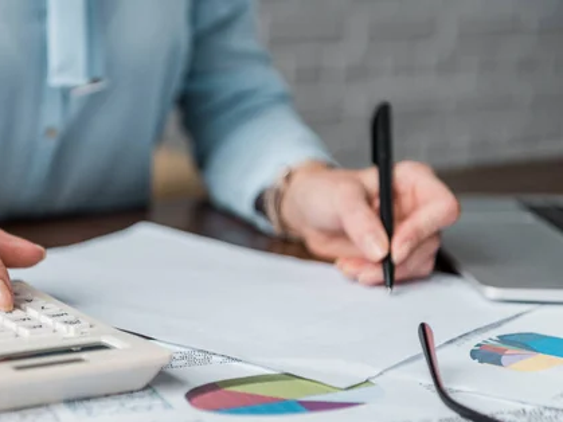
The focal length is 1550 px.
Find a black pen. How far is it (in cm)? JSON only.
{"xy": [384, 180], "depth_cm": 96.8}
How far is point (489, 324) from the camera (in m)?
0.824
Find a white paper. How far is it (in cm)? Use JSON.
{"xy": [254, 304], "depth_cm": 86.3}
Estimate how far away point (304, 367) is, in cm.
74.3
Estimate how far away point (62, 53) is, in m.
1.054
